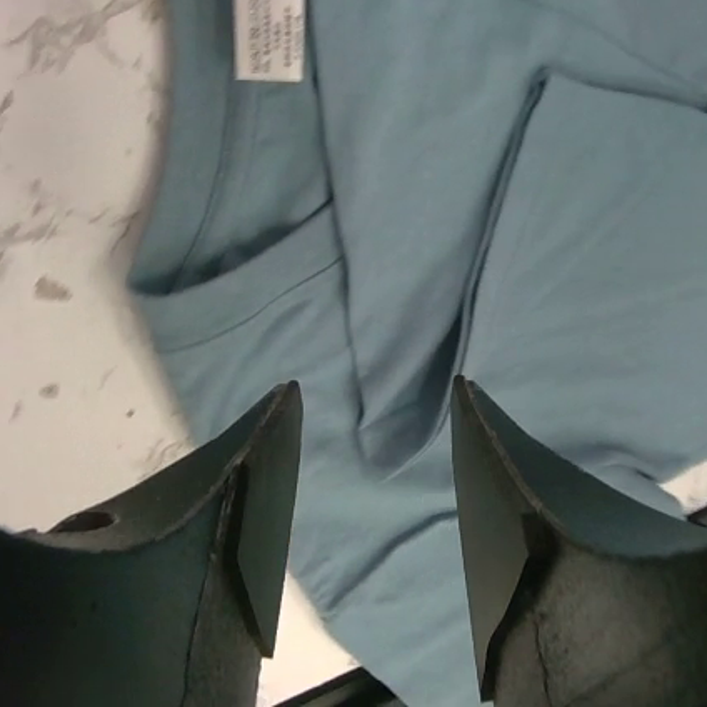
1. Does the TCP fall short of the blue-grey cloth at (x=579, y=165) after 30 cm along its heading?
No
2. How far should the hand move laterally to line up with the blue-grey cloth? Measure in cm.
9.2 cm to the right
